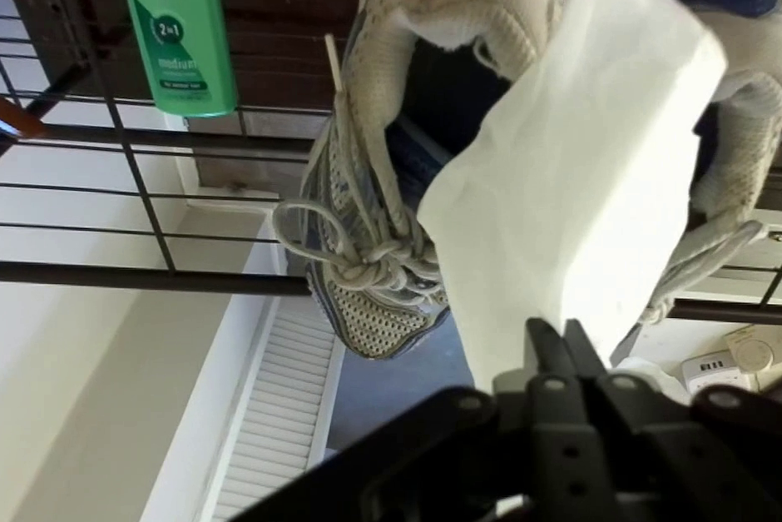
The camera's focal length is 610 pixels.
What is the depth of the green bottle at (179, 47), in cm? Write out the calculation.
Physical size ≈ 3.8 cm
Edges: (140, 54), (226, 39)
Apparent size = sqrt((226 - 140)^2 + (54 - 39)^2) = 87 px
Depth = focal length * physical size / apparent size = 610 * 3.8 / 87 = 26.6 cm
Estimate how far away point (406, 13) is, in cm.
18.3
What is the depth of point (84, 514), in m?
1.00
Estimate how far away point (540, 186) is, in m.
0.16
